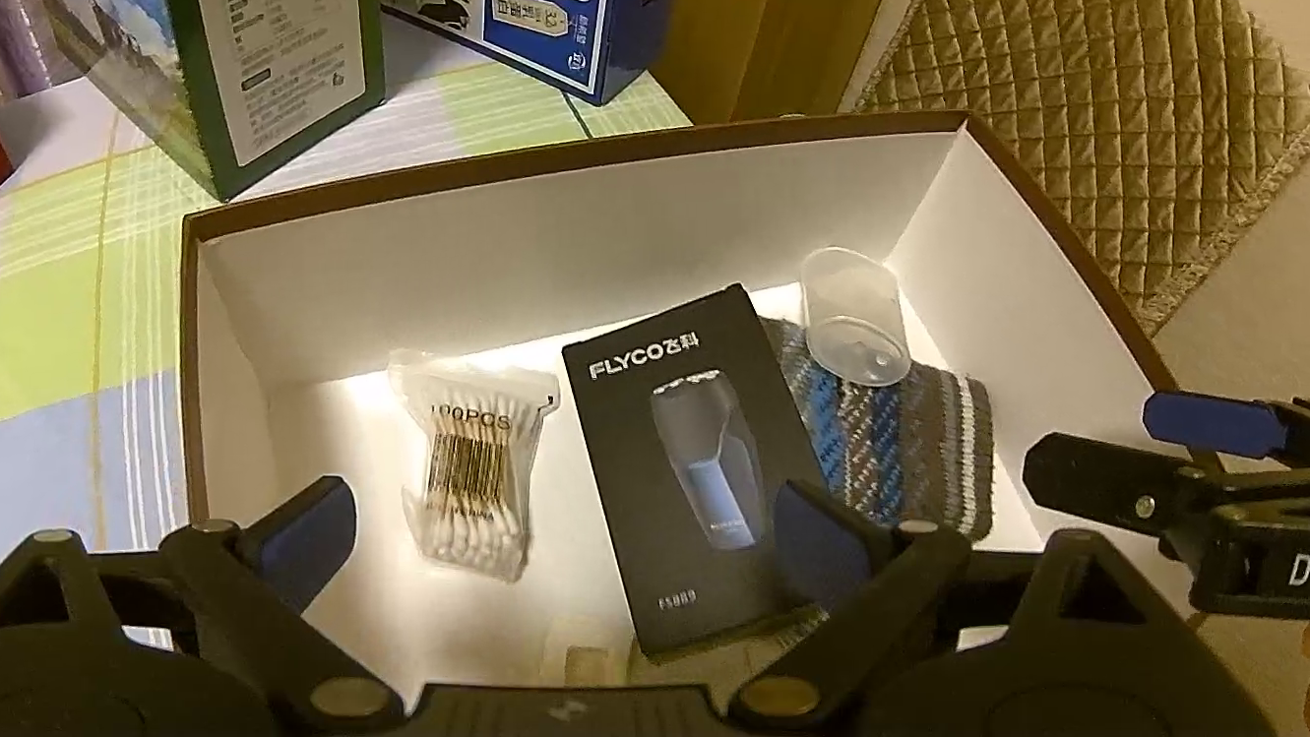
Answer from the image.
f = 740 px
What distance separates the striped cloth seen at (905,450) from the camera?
Approximately 30.8 centimetres.

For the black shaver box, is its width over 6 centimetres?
Yep

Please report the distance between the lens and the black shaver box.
26.6 centimetres.

